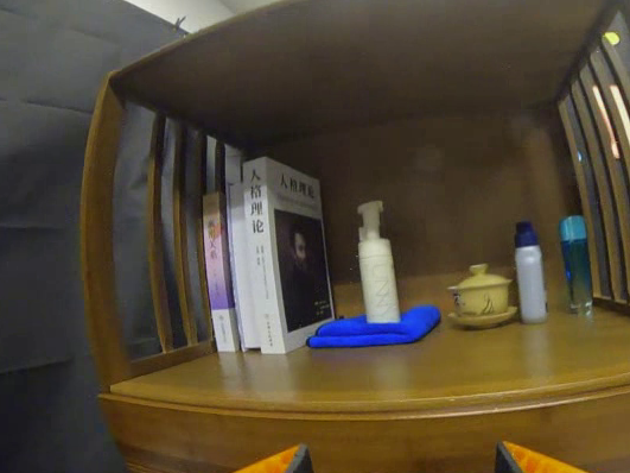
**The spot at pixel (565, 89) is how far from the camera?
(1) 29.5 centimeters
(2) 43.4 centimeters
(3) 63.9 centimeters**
2

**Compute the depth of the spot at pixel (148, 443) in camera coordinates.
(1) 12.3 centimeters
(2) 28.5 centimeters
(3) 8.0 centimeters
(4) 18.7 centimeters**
2

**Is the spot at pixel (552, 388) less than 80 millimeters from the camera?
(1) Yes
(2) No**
2

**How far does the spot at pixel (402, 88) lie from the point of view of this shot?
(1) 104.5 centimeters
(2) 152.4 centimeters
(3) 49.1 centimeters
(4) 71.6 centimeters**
3

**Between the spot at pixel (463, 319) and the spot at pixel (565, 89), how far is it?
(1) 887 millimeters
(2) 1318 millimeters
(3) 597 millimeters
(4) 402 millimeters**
4

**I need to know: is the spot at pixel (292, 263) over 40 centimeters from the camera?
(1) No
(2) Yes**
2

